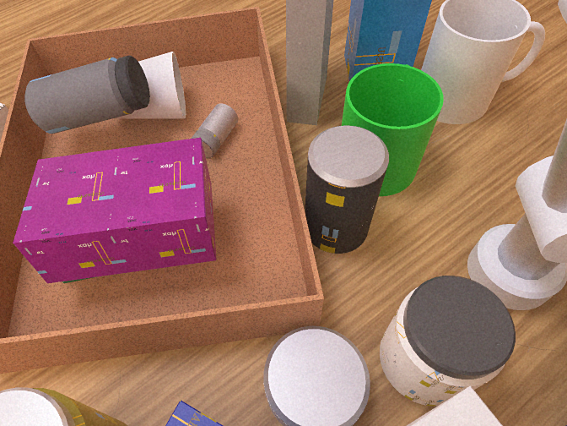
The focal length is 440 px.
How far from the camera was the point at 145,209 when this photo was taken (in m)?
0.351

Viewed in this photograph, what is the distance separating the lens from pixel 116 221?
0.343m

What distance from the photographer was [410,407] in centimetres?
37.5

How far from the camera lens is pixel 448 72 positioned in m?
0.495

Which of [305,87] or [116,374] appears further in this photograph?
[305,87]

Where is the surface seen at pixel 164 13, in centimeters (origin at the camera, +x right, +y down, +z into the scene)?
(-19.1, -31.9, 68.9)

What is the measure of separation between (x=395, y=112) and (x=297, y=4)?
0.528 ft

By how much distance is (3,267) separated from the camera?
41.2 centimetres

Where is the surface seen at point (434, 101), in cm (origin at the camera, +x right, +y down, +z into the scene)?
(14.6, -10.8, 43.9)

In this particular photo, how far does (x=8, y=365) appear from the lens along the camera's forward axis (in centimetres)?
37.2

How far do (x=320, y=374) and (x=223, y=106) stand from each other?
32.1cm

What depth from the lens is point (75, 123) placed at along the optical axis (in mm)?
463

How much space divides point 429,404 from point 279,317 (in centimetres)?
13.8

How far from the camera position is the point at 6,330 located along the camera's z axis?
0.403 meters

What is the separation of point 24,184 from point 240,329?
0.303 meters

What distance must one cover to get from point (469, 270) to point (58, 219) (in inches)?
14.72

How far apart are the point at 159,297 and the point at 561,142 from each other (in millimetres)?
348

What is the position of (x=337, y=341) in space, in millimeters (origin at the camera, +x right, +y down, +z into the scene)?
(44, 106, 370)

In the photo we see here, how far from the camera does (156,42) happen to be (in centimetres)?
57.3
